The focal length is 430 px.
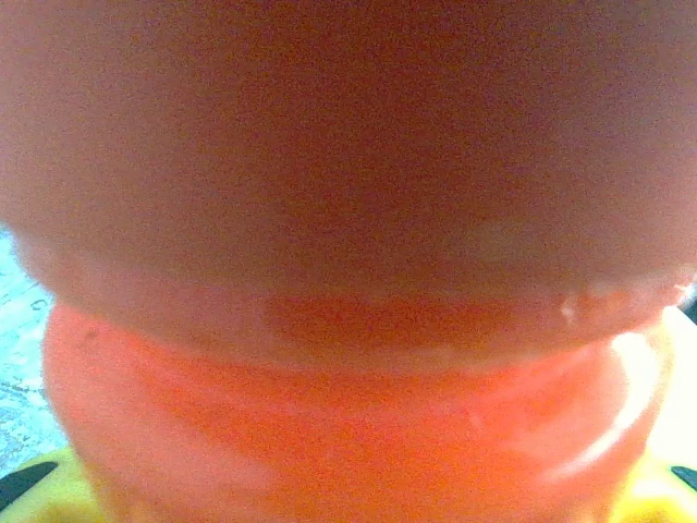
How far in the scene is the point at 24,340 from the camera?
0.357 meters

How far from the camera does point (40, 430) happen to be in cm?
30.7
